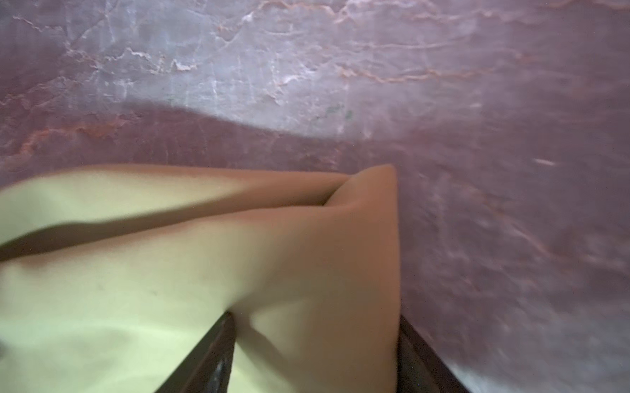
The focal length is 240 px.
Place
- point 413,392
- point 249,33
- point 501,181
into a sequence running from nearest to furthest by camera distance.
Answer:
point 413,392 < point 501,181 < point 249,33

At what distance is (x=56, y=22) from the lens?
145 mm

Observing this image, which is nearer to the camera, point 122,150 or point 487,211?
point 487,211

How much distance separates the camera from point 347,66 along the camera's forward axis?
0.109m

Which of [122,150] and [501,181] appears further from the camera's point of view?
[122,150]

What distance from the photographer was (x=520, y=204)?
9.7 centimetres

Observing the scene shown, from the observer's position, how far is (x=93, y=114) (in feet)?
0.458

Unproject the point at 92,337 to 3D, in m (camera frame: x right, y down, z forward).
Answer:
(-0.090, 0.053, 0.095)

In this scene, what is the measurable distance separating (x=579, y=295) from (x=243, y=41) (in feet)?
0.576

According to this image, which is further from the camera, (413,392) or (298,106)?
(298,106)

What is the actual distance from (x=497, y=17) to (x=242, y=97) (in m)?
0.114

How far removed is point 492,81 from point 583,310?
3.47 inches

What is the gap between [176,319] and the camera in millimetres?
92

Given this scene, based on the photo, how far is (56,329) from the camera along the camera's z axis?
93 mm

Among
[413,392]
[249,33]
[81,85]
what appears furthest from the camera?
[81,85]

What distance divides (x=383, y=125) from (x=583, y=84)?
0.237 ft

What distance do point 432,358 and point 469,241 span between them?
49mm

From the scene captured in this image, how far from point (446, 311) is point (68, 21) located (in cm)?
26.0

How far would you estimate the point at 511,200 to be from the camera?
9.8 cm

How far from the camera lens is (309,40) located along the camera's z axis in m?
0.113

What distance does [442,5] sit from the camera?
10.1cm

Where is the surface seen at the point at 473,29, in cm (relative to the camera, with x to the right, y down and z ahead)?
(6.5, -6.5, 9.9)

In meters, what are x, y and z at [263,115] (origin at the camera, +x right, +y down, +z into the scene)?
(-0.026, -0.038, 0.118)
